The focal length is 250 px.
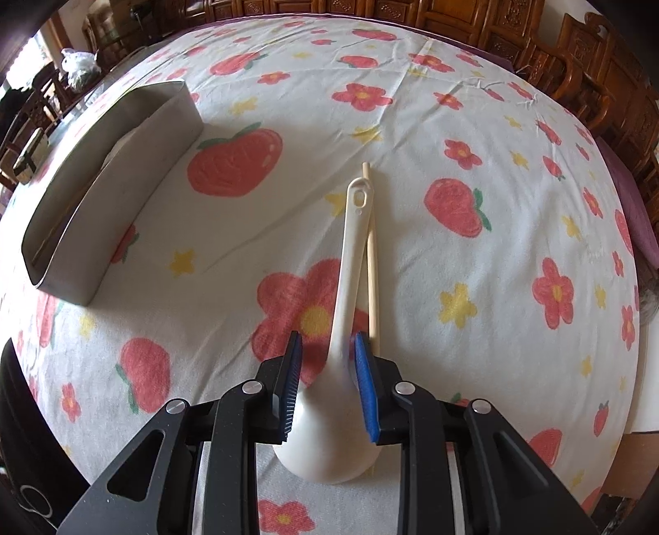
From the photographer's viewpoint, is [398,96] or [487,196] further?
[398,96]

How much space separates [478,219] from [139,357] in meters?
0.247

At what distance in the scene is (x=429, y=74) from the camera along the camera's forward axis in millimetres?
225

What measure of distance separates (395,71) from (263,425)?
1.135ft

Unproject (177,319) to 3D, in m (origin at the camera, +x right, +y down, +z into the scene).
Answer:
(-0.091, 0.025, 0.133)

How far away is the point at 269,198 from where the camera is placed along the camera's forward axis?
15.8 centimetres

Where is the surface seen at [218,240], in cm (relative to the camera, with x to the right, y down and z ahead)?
(-6.9, -2.4, 14.9)

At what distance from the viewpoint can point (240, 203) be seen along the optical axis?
0.518 ft

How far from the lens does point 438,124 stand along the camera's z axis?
187mm

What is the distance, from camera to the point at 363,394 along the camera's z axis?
0.084 metres

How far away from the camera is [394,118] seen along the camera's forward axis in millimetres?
187

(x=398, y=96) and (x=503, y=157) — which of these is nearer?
(x=503, y=157)

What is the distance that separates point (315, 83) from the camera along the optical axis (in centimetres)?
20.8

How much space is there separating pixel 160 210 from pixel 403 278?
0.180m

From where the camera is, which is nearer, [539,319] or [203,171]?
[539,319]

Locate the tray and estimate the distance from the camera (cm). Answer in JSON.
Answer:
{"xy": [124, 173], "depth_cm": 12.8}

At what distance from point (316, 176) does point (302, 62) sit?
212 millimetres

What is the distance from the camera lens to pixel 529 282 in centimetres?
13.8

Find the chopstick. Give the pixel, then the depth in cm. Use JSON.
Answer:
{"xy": [371, 247], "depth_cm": 14.3}
